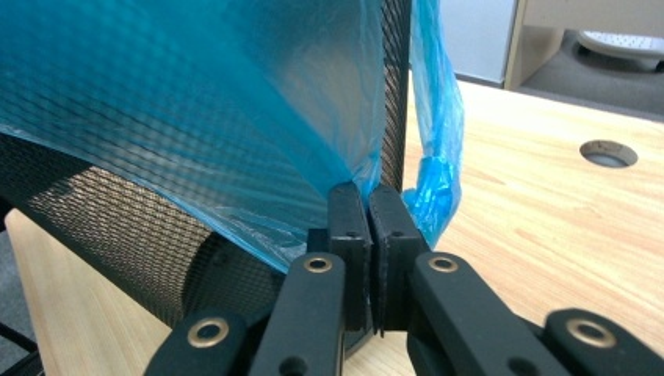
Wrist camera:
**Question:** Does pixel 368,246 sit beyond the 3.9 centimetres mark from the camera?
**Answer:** yes

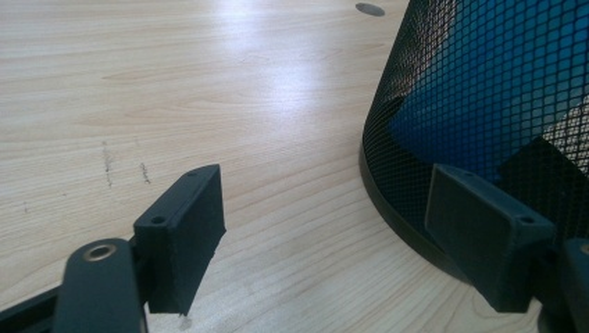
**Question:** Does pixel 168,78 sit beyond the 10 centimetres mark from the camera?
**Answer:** yes

